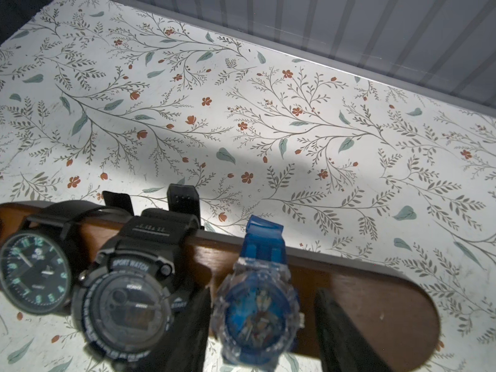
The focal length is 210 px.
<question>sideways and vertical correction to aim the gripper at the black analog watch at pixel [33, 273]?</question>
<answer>4.4 inches left, then 0.3 inches up</answer>
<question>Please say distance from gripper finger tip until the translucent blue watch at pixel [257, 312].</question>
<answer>0.7 inches</answer>
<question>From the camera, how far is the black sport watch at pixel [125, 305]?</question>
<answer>3.6 inches</answer>
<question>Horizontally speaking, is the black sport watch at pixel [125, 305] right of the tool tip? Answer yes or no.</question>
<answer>no</answer>
